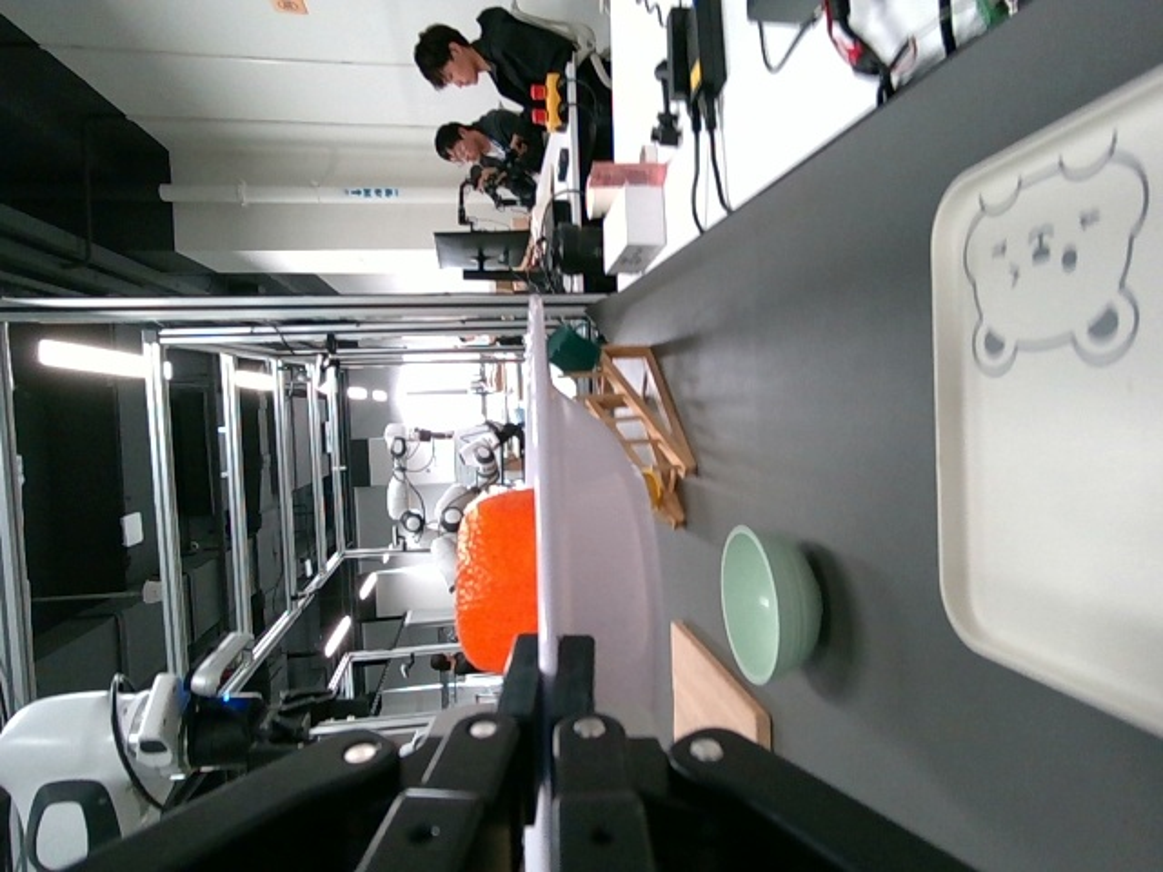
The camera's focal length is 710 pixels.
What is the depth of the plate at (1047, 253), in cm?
35.1
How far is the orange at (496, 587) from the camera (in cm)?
21.8
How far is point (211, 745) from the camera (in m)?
0.740
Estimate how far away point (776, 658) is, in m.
0.571
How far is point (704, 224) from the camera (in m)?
0.911
